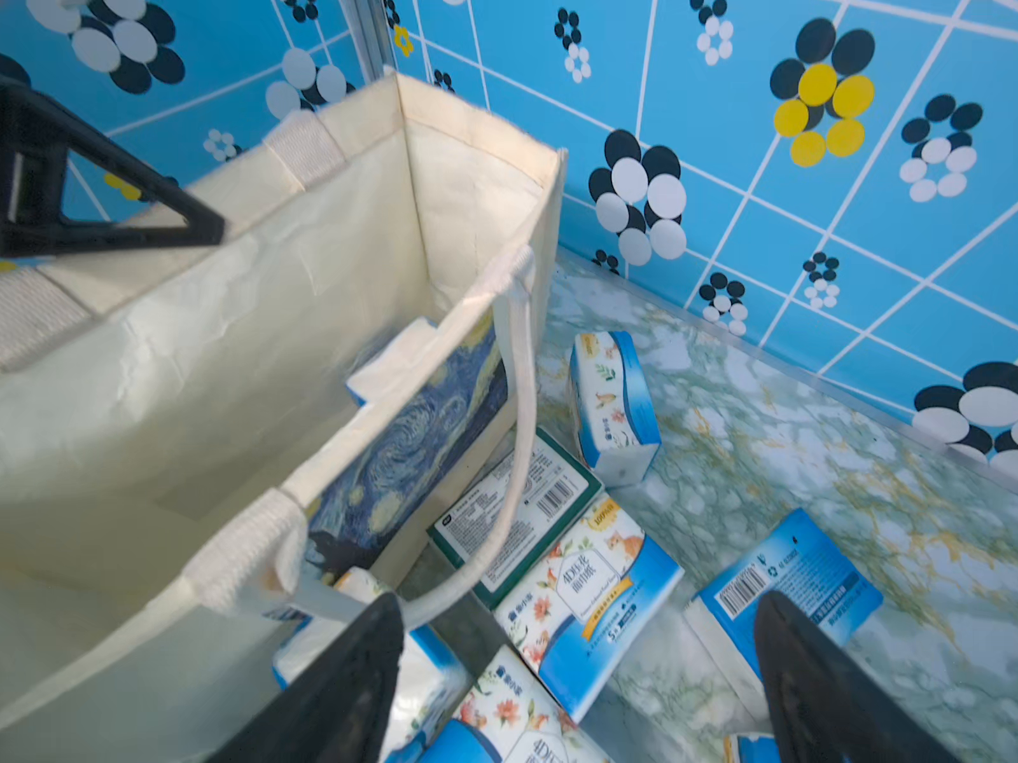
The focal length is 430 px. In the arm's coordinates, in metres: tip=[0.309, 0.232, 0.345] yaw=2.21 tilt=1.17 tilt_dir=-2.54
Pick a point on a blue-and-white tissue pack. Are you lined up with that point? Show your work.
Blue-and-white tissue pack: at (610, 395)
Spot straight below the gripper: (533, 713)
Error right in the image ≈ 0.059 m
Error up in the image ≈ 0.234 m
Image right, in the arm's axes = (cos(yaw), sin(yaw)) = (cos(2.21), sin(2.21)) = (-0.597, 0.803)
Image up, in the arm's axes = (-sin(yaw), cos(yaw)) = (-0.803, -0.597)
Move = error right · image right + error up · image up = 0.059 · (-0.597, 0.803) + 0.234 · (-0.803, -0.597) = (-0.223, -0.092) m
New position = tip + move = (0.309, 0.232) + (-0.223, -0.092) = (0.086, 0.140) m
Length of the move = √((-0.223)² + (-0.092)²) = 0.241 m
Lined up (within 0.02 m)? 0.241 ≥ 0.02, so no
